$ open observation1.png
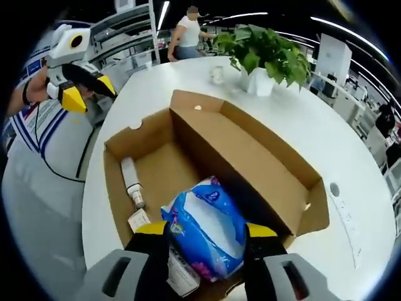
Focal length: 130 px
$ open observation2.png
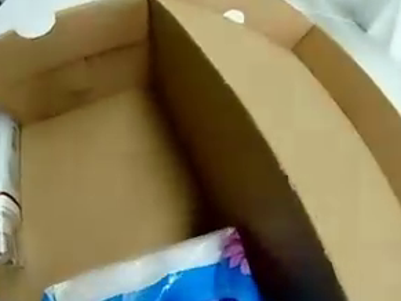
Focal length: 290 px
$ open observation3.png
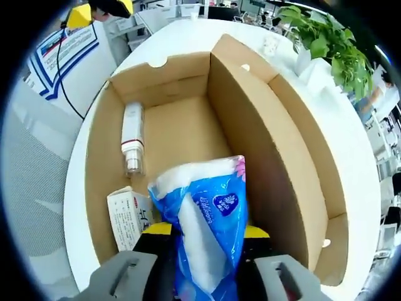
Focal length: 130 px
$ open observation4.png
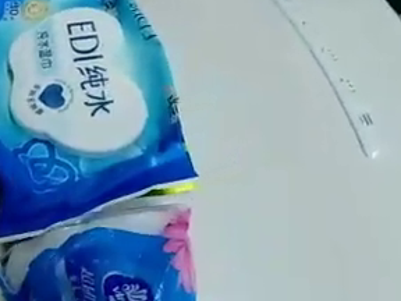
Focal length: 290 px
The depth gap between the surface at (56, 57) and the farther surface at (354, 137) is 12.5 centimetres.
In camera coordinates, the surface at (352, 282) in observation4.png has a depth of 20.8 centimetres.
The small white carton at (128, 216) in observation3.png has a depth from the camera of 8.9 centimetres.
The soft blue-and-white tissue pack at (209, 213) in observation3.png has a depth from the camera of 8.1 centimetres.
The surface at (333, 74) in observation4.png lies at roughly 30.9 centimetres from the camera.
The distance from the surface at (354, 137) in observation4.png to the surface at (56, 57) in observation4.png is 27.3 centimetres.
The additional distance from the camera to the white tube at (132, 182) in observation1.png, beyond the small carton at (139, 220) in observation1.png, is 7.4 centimetres.
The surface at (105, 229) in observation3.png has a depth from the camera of 7.9 centimetres.
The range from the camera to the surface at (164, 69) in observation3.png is 14.8 centimetres.
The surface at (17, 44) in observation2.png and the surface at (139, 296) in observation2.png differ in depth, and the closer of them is the surface at (139, 296) in observation2.png.
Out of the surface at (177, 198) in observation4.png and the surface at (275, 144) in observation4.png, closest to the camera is the surface at (177, 198) in observation4.png.
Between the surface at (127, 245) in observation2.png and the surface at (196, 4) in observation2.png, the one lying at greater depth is the surface at (196, 4) in observation2.png.
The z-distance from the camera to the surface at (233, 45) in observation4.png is 25.8 centimetres.
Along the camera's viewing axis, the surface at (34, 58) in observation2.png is 17.4 centimetres out.
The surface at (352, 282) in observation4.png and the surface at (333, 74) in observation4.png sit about 21.5 centimetres from each other.
